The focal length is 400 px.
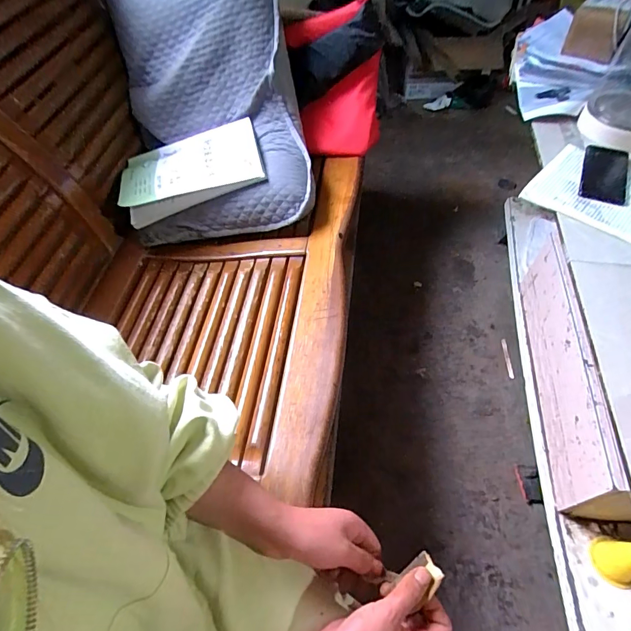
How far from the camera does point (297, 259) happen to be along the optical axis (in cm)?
80.9

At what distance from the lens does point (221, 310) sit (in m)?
0.761

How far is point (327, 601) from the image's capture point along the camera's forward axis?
15.06 inches

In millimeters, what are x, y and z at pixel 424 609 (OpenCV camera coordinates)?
(102, 276, 365)

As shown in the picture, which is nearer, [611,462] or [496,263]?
[611,462]

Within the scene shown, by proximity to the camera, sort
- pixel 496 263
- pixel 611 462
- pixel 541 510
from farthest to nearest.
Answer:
pixel 496 263
pixel 541 510
pixel 611 462

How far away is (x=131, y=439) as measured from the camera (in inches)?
9.42

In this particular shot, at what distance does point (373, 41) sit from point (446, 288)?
626mm

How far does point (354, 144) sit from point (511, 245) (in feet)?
1.656

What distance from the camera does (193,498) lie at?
35.3 centimetres

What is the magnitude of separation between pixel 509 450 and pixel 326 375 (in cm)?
49.6

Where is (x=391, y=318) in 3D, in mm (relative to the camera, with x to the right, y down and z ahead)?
(203, 9, 1062)

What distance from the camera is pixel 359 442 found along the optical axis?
2.829 ft

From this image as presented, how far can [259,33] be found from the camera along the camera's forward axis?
869 millimetres

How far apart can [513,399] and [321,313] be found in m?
0.534

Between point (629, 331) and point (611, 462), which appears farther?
point (611, 462)

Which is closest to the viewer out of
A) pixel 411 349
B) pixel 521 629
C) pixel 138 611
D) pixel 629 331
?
pixel 138 611

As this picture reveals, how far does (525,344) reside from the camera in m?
0.924

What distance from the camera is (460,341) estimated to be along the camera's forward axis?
3.326ft

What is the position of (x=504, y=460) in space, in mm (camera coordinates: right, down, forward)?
(402, 310, 835)

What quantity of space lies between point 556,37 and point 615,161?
1.187 feet

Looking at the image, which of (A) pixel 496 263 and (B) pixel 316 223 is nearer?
(B) pixel 316 223

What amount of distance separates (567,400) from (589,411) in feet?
0.203
